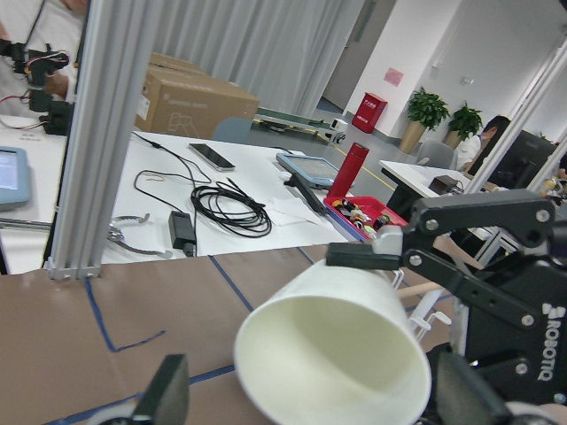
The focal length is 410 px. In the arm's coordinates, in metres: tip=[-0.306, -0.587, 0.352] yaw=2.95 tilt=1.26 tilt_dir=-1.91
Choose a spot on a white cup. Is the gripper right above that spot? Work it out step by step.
White cup: pixel (330, 354)
Going straight down, the gripper lands: below the picture
Offset right in the picture ≈ 0.026 m
Offset up in the picture ≈ 0.044 m
Picture right, in the arm's axes = (cos(yaw), sin(yaw)) = (cos(2.95), sin(2.95)) = (-0.982, 0.190)
Picture up, in the arm's axes = (-sin(yaw), cos(yaw)) = (-0.190, -0.982)
Move = offset right × picture right + offset up × picture up = 0.026 × (-0.982, 0.190) + 0.044 × (-0.190, -0.982) = (-0.034, -0.038) m
Target = tip + move = (-0.306, -0.587) + (-0.034, -0.038) = (-0.340, -0.625) m
Length of the move = √((-0.034)² + (-0.038)²) = 0.051 m
Lined up (within 0.02 m)? 0.051 ≥ 0.02, so no
